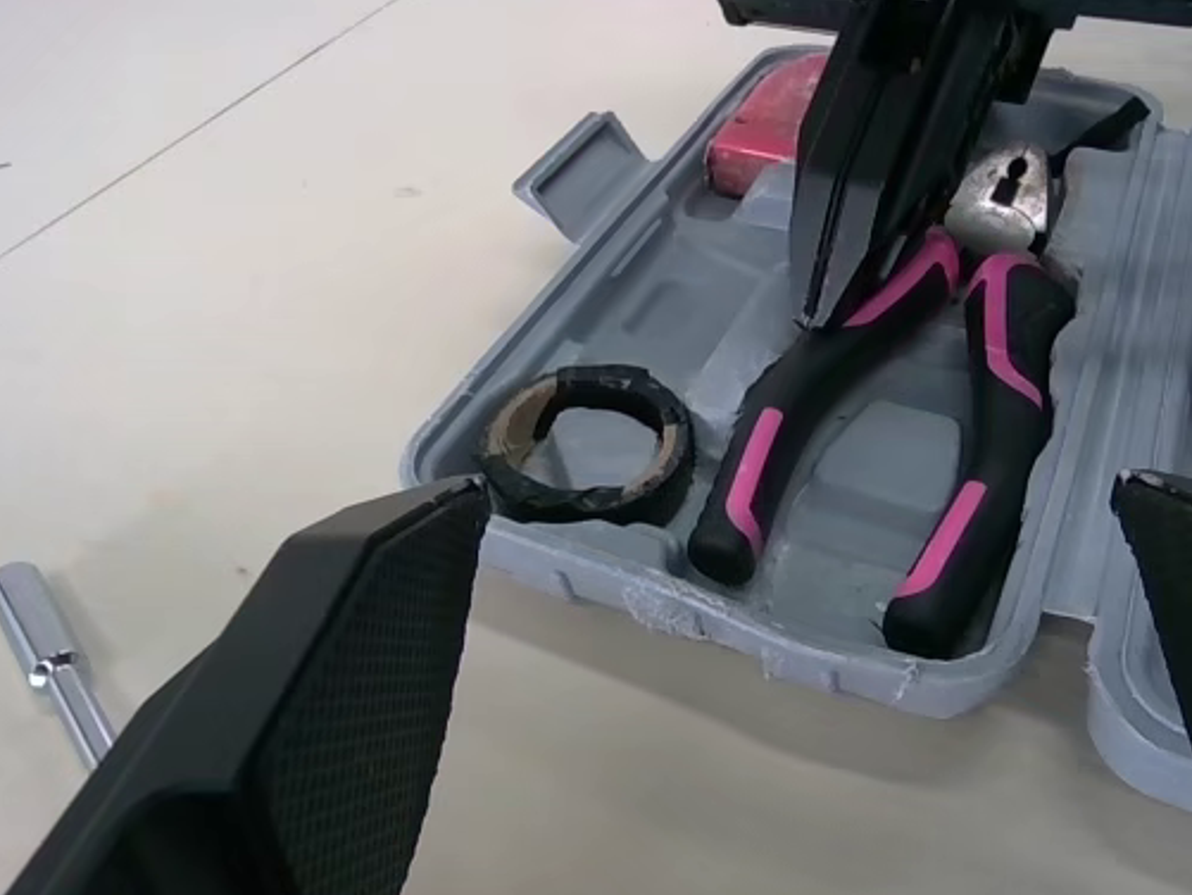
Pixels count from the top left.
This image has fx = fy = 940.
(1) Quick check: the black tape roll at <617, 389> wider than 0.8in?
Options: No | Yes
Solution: Yes
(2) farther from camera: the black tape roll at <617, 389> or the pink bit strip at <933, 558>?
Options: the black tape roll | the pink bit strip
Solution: the black tape roll
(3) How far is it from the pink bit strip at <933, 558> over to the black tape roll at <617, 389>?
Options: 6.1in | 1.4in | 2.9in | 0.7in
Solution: 2.9in
